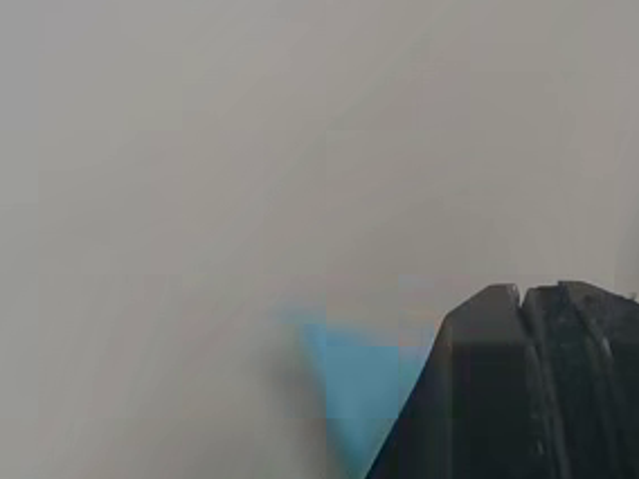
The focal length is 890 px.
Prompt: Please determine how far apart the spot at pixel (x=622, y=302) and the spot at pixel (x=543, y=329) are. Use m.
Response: Best guess: 0.009m.

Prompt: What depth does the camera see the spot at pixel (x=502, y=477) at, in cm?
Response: 6.0cm, roughly.

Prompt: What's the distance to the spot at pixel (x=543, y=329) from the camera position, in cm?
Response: The camera is 7.3cm from the spot at pixel (x=543, y=329).

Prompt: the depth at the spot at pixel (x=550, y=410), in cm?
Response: That's 6.4cm.

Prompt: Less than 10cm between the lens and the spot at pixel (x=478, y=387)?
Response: yes

